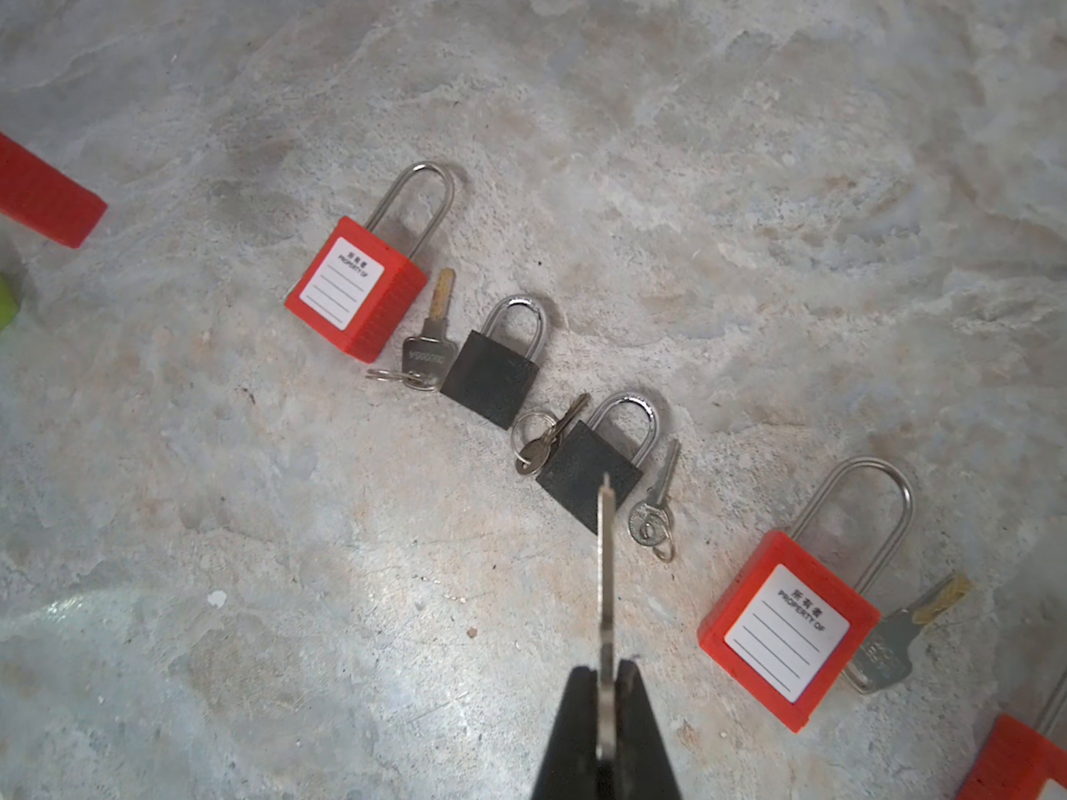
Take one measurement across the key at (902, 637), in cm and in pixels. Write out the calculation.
Actual size ≈ 5.0 cm
Opposite edges: (860, 692), (952, 574)
Size in pixels = √((952 - 860)² + (692 - 574)²) = 150 px
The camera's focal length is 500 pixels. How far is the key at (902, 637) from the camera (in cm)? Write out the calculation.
Distance from the camera = focal length × actual size / size in pixels = 500 × 5.0 / 150 = 16.7 cm
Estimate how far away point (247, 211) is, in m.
0.25
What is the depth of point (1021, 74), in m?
0.20
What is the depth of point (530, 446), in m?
0.20
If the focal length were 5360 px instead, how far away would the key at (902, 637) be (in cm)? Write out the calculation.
Distance from the camera = focal length × actual size / size in pixels = 5360 × 5.0 / 150 = 178.7 cm
